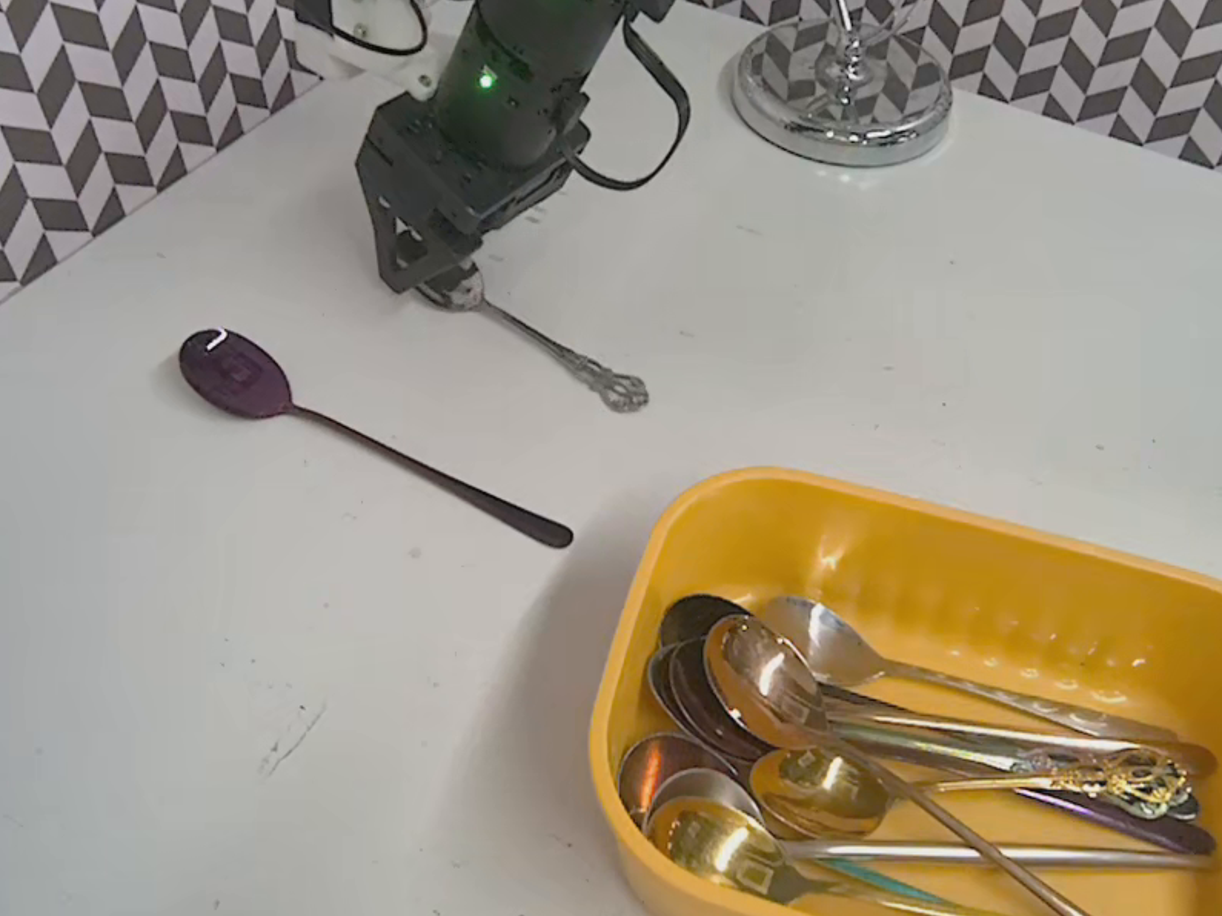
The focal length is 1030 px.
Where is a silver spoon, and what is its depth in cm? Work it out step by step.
Pixel: (618, 391)
Opposite edges: (451, 285), (647, 399)
Apparent size = √((647 − 451)² + (399 − 285)²) = 227 px
Actual size ≈ 12.3 cm
Distance = focal length × actual size / apparent size = 1030 × 12.3 / 227 = 55.8 cm
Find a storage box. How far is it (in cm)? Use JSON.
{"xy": [1070, 621], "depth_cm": 40.7}
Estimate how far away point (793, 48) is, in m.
0.71
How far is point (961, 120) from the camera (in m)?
0.69
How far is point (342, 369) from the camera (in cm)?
52.2
